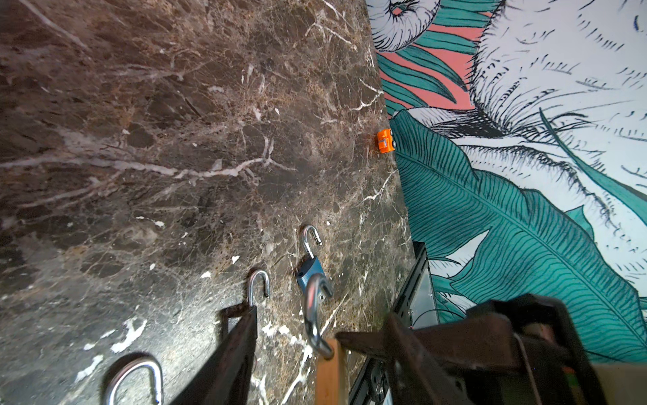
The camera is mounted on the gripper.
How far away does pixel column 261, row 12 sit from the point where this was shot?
0.267 m
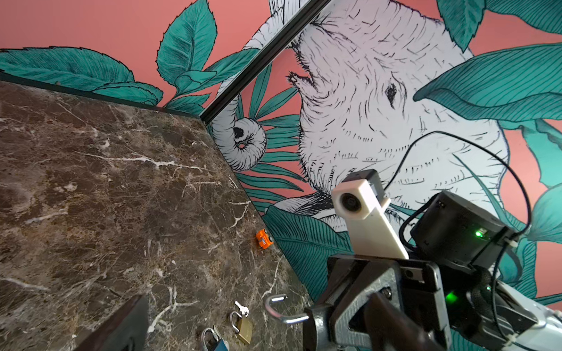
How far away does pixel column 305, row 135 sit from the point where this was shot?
0.734 m
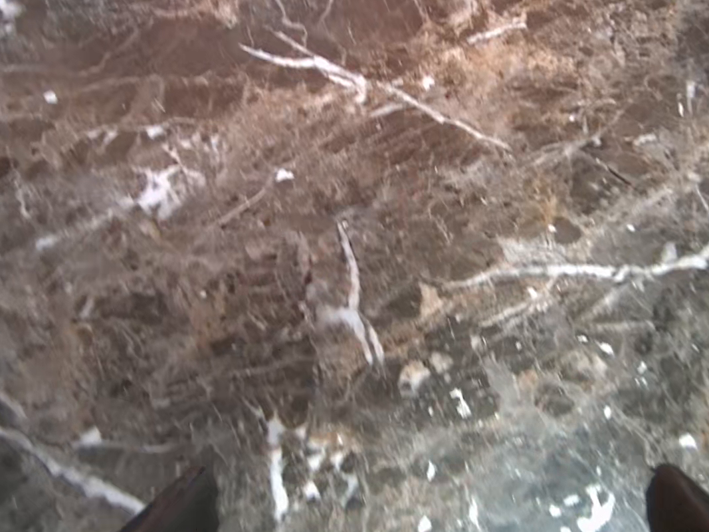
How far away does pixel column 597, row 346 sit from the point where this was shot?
0.216 m
